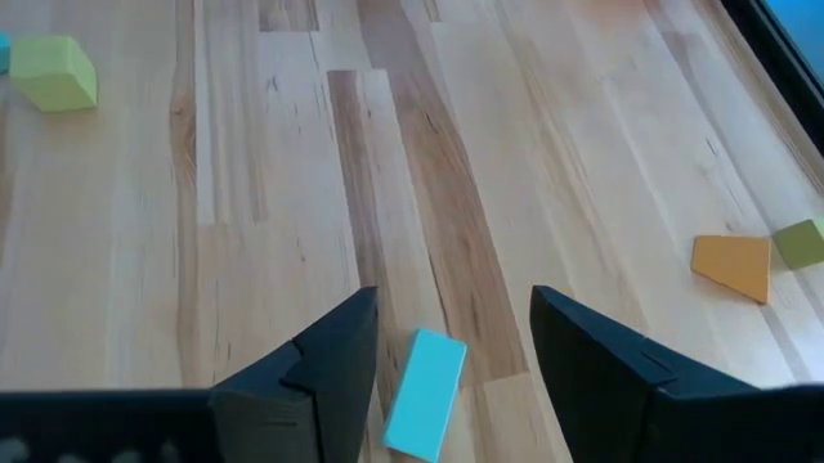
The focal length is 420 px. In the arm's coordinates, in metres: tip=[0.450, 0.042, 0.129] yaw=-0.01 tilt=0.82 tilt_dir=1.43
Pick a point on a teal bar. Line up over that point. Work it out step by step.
Teal bar: pixel (425, 377)
Spot straight below the gripper: (408, 368)
Offset right in the image ≈ 0.010 m
Offset up in the image ≈ -0.005 m
Image right, in the arm's axes = (cos(yaw), sin(yaw)) = (cos(-0.01), sin(-0.01)) = (1.000, -0.010)
Image up, in the arm's axes = (-sin(yaw), cos(yaw)) = (0.010, 1.000)
Move = offset right * image right + offset up * image up = 0.010 * (1.000, -0.010) + (-0.005) * (0.010, 1.000) = (0.010, -0.005) m
Goal = tip + move = (0.450, 0.042) + (0.010, -0.005) = (0.460, 0.037) m
Length of the move = sqrt(0.010^2 + (-0.005)^2) = 0.011 m
Lined up before moving (within 0.02 m)? 0.011 < 0.02, so yes
